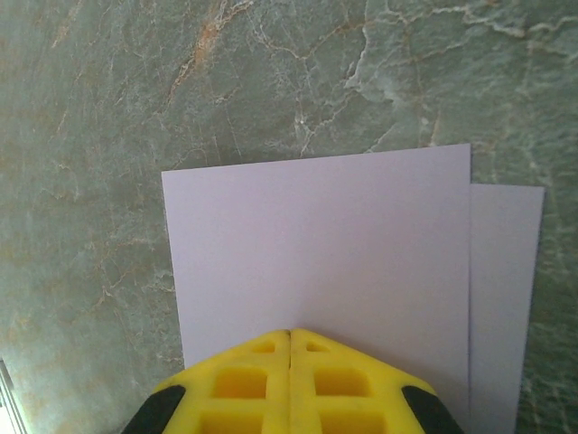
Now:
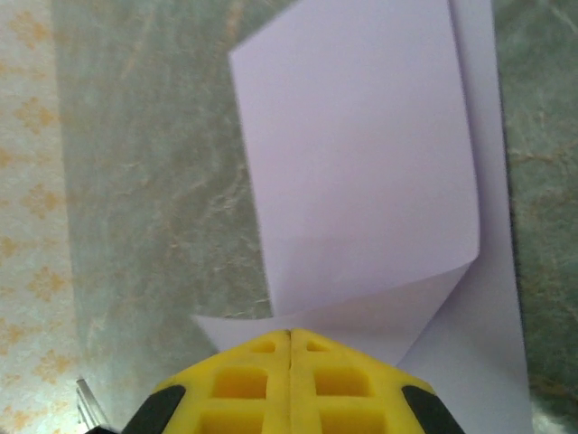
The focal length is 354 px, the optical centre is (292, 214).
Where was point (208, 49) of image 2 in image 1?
[167, 66]
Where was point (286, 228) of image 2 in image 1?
hidden
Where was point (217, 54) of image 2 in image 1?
[179, 81]
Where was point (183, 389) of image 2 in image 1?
on the gripper
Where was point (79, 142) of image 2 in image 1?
[0, 100]
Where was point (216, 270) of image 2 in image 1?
[158, 356]
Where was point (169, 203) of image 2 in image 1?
[105, 240]
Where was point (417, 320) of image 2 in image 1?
out of view
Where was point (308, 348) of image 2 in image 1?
on the gripper
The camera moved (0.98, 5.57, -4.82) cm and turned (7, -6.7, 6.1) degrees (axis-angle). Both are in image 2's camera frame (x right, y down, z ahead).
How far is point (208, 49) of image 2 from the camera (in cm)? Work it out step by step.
Match in image 1: (167, 66)
Lens distortion: small
With the camera's turn undone = (167, 66) rotated by (-7, 6.7, -6.1) degrees = (204, 129)
Parallax in y = 129 − 49 = 80 px
Pixels from centre = 129 − 214 = -85 px
Depth = (focal length × move down − pixels from centre × move ahead) / parallax = (354 × 5.57 − (-85) × (-4.82)) / 80 = (1971.78 − 409.7) / 80 = 1562.08 / 80 = 19.5 cm
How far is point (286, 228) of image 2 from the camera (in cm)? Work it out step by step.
Match in image 1: hidden, so can't triangulate
Estimated depth ≈ 15.0 cm
